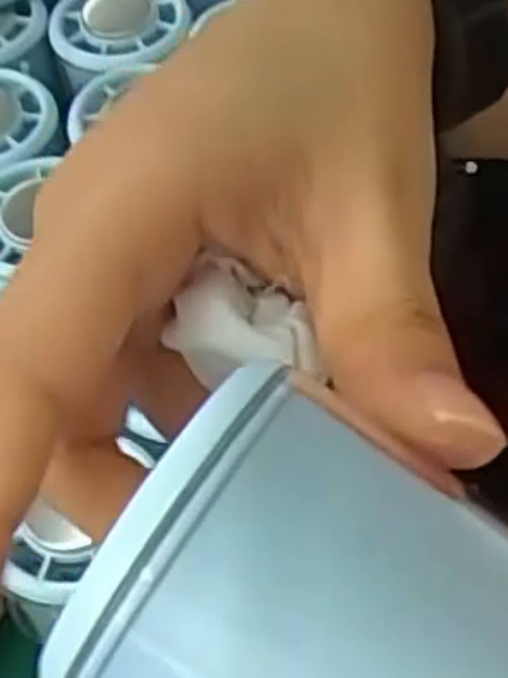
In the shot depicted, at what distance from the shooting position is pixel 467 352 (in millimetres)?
1080

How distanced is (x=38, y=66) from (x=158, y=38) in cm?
4.9

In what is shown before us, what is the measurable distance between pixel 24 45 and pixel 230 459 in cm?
34.2

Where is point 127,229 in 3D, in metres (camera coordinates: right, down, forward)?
(-0.020, -0.017, 0.163)

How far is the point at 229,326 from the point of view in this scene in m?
0.173

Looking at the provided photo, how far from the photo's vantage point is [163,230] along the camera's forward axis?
0.544ft

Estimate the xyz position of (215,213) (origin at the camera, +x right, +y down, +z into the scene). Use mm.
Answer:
(-6, -20, 170)

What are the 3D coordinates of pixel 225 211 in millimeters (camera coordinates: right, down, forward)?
(-5, -20, 171)

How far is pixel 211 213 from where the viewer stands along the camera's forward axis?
0.558 feet

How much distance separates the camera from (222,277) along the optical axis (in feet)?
0.597

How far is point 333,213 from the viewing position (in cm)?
17.8

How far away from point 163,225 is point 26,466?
0.144 ft

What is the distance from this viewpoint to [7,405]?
15.1cm

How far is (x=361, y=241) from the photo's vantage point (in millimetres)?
175

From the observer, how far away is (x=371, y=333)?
6.16 inches
